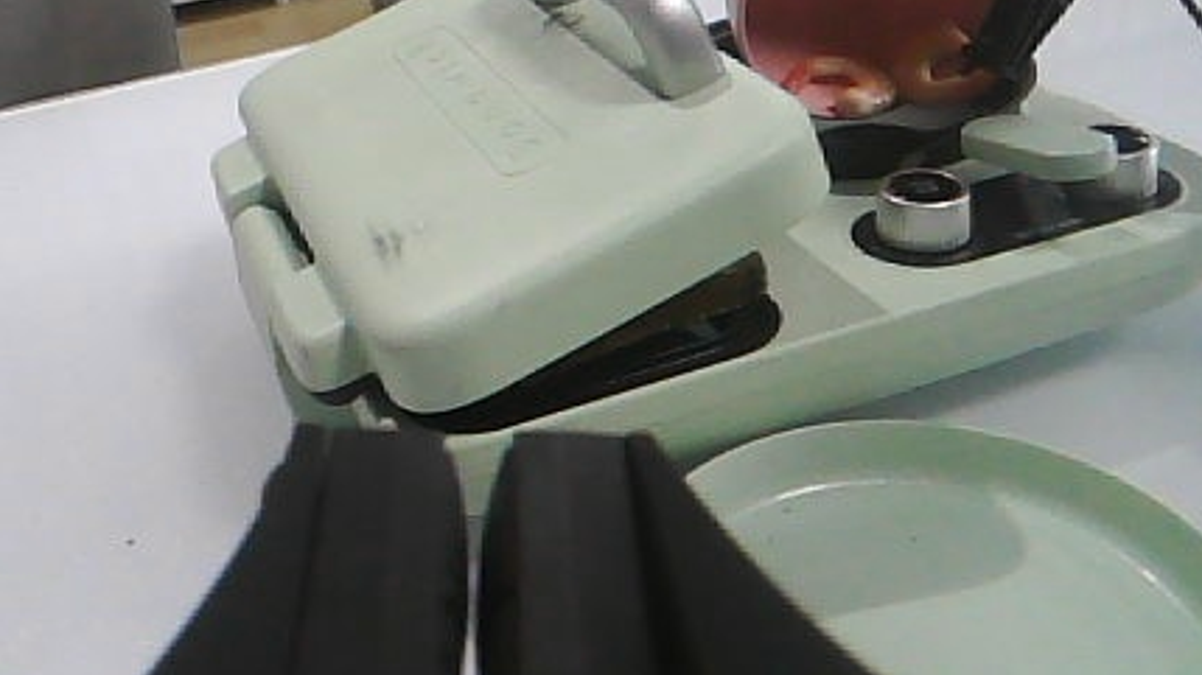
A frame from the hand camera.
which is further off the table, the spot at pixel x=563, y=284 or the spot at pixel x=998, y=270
spot at pixel x=563, y=284
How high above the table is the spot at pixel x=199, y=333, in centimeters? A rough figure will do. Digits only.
0
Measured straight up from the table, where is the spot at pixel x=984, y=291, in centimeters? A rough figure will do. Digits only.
6
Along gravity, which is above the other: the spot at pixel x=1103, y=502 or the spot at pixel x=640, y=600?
spot at pixel x=640, y=600
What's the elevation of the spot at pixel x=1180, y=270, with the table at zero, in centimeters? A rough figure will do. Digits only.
4
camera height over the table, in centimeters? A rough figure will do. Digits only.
32
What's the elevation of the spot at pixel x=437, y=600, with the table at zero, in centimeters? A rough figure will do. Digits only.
25
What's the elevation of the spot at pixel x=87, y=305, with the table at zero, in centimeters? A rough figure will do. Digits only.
0
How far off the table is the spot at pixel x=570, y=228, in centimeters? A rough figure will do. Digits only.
12
